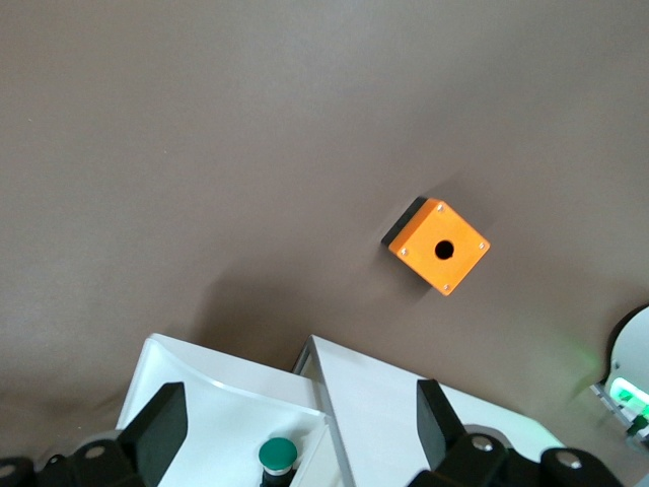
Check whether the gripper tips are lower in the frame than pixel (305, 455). No.
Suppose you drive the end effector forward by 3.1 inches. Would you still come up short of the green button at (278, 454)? Yes.
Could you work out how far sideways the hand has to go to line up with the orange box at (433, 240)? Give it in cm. Right 12.3 centimetres.
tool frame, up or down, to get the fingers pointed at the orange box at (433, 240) Up.
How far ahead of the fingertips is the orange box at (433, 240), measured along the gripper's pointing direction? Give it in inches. 9.7 inches.
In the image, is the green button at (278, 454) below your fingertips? Yes.
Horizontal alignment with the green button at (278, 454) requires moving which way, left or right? Left.
